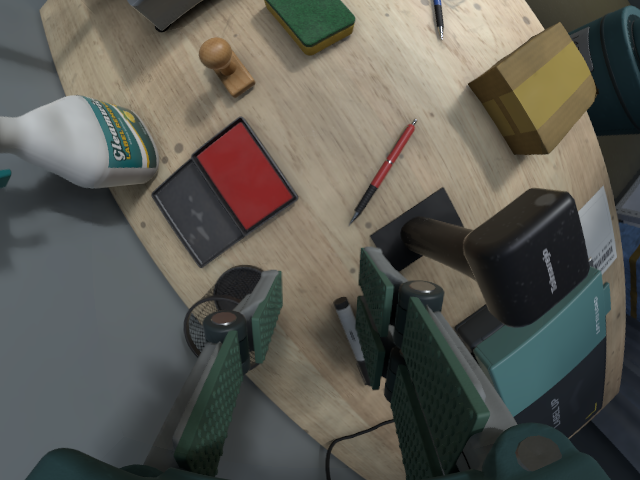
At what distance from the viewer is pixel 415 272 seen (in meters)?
0.33

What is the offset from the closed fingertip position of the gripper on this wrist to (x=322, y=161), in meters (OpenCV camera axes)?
(0.003, -0.123, 0.134)

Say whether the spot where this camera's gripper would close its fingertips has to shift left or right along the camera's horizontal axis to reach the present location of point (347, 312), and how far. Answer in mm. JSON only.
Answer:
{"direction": "right", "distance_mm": 31}

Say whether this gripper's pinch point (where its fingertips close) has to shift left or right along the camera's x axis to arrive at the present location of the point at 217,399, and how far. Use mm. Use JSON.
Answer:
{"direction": "left", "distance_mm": 33}

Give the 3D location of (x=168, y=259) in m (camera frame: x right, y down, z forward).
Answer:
(-0.189, 0.024, 0.329)

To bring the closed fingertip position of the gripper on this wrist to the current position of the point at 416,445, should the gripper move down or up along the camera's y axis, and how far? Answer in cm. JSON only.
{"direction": "down", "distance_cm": 3.2}

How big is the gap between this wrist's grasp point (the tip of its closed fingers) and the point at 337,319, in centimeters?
18.4

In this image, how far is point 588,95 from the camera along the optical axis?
216 millimetres

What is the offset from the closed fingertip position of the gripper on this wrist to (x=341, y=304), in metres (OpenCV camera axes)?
(0.024, 0.034, 0.151)

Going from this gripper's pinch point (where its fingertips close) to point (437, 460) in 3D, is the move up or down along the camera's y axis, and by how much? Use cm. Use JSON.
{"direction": "down", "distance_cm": 2.9}

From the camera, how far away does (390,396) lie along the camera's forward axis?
12.5 cm

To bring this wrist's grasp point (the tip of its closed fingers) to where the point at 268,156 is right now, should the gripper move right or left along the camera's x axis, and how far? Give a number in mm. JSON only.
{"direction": "left", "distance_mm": 53}

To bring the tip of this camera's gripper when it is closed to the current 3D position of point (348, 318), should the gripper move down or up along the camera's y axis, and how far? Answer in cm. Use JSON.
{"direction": "down", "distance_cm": 5.2}

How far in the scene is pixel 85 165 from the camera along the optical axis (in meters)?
0.18

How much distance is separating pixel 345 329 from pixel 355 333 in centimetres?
1.3

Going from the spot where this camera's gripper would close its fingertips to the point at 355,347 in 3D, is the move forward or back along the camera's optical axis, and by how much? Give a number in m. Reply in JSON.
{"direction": "forward", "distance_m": 0.164}

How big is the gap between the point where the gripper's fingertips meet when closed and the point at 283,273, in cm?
16.6

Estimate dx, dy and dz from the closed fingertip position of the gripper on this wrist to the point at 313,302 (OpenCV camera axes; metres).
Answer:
(-0.008, 0.036, 0.168)

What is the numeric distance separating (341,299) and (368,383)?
0.13m
